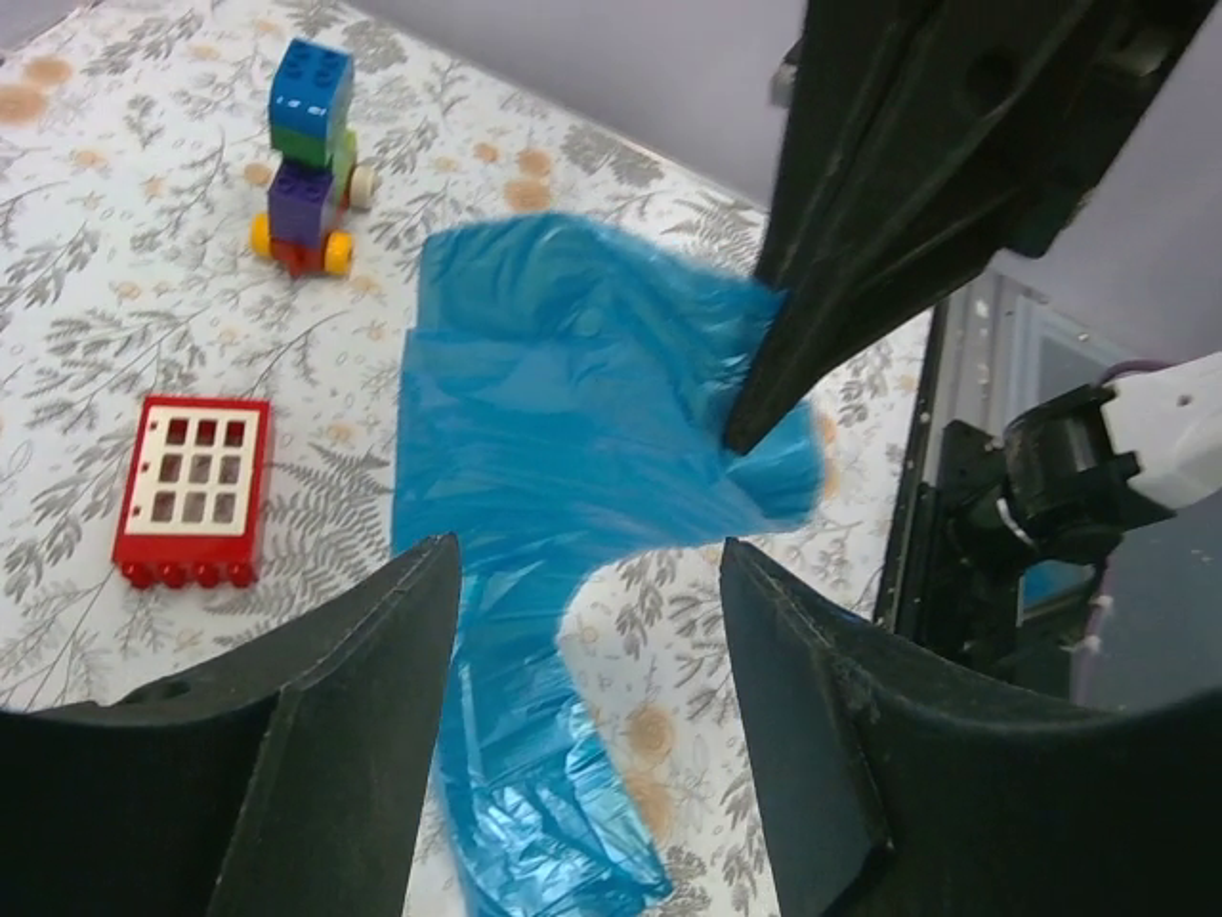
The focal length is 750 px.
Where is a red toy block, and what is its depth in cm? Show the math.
Location: (188, 520)
Endpoints: (182, 584), (203, 398)
Size in pixels = √((203 - 182)² + (584 - 398)²) = 187 px
Real size ≈ 10.1 cm
Depth = focal length · real size / size in pixels = 750 · 10.1 / 187 = 40.5 cm
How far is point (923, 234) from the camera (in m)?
0.151
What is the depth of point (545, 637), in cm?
41.6
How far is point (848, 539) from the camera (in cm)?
51.5
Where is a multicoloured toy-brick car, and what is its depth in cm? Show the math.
Location: (319, 182)
Endpoints: (304, 271), (335, 50)
Size in pixels = √((335 - 304)² + (271 - 50)²) = 223 px
Real size ≈ 13.6 cm
Depth = focal length · real size / size in pixels = 750 · 13.6 / 223 = 45.7 cm
